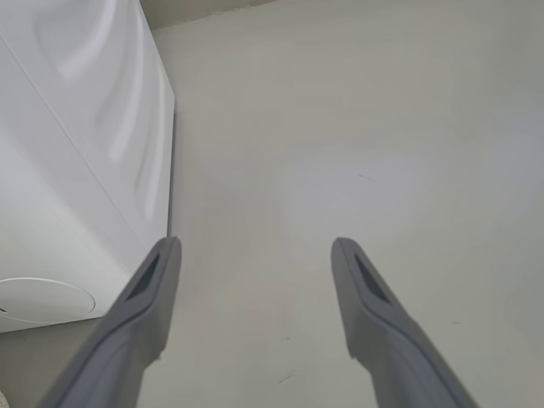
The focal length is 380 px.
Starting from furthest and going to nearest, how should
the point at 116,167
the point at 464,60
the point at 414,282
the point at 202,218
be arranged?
the point at 464,60 > the point at 202,218 > the point at 414,282 > the point at 116,167

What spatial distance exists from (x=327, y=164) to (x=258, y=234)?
14.2 centimetres

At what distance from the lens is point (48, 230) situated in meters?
0.285

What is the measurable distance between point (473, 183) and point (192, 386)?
15.53 inches

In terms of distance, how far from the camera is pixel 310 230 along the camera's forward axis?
469mm

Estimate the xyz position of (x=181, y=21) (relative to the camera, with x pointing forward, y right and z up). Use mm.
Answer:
(843, -206, 424)

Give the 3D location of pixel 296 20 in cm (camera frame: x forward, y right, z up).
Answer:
(77.7, 5.3, 38.3)

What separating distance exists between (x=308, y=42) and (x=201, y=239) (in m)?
0.459

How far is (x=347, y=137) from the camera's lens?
55.2cm

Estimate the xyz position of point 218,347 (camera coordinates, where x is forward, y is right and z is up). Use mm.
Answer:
(400, -55, -149)

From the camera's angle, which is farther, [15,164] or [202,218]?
[202,218]

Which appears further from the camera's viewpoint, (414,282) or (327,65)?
(327,65)

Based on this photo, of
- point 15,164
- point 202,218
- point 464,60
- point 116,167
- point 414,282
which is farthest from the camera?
point 464,60

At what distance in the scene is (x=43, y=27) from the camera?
26.4 centimetres

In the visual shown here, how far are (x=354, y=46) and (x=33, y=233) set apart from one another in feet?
2.006

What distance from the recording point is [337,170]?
1.703ft

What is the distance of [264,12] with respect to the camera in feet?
2.692

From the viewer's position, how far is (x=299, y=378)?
0.372m

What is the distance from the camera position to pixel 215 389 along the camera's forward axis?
0.375 metres

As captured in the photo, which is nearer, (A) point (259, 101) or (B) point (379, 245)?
(B) point (379, 245)

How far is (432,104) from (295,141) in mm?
208

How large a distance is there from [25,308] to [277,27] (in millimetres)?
676

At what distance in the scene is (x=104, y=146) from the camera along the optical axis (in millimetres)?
341
